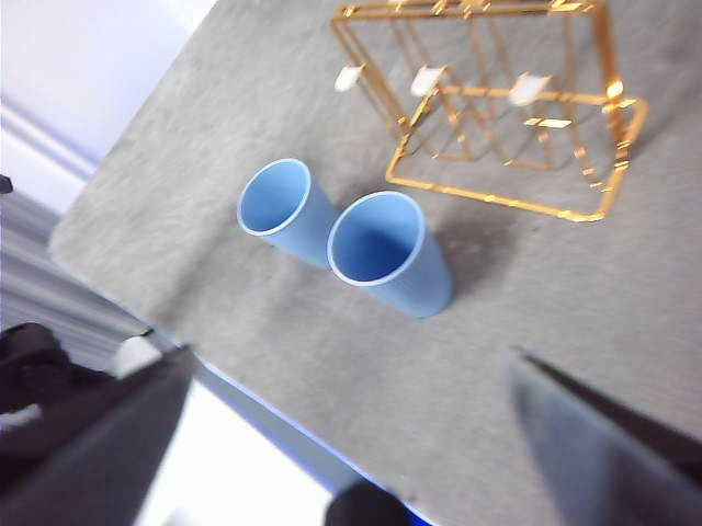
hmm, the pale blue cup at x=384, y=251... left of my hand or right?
Right
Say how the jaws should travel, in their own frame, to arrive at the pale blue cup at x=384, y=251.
Right 2.4 cm, down 8.3 cm, forward 31.1 cm
